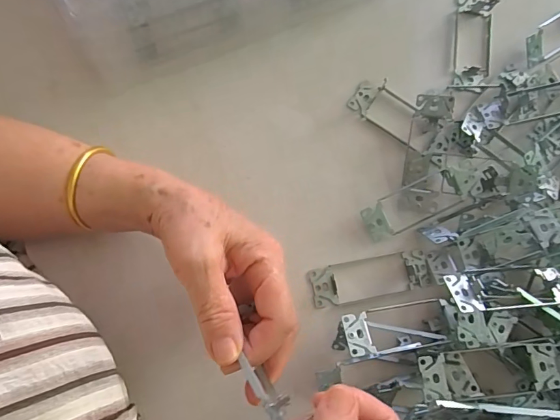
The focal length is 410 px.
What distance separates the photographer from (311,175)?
15.03 inches

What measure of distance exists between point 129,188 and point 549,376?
349mm

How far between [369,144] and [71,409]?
308 millimetres

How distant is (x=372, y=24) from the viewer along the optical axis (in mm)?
409

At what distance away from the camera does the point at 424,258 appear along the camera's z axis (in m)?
0.37

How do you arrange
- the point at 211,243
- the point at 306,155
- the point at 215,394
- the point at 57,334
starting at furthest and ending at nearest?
the point at 306,155 → the point at 215,394 → the point at 211,243 → the point at 57,334

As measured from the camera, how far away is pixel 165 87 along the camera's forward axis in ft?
1.28

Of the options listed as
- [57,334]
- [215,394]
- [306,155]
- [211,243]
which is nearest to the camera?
[57,334]

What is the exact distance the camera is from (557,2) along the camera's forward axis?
16.53 inches

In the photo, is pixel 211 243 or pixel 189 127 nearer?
pixel 211 243

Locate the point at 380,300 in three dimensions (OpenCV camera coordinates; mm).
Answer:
(89, 80, 360)

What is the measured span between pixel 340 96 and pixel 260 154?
0.10 metres

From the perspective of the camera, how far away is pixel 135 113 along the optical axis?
15.30 inches

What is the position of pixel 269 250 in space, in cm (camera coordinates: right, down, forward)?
(-0.7, 2.7, 26.7)

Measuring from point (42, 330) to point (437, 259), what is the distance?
0.30 metres

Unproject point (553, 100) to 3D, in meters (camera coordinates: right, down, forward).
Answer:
(0.267, -0.107, 0.391)

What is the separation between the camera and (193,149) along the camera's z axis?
386 millimetres

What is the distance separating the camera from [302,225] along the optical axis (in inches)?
14.68

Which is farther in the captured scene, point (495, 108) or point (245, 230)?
point (495, 108)

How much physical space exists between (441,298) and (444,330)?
0.03 metres

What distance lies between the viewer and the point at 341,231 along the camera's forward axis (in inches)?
14.60

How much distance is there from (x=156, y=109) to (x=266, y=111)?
105 millimetres
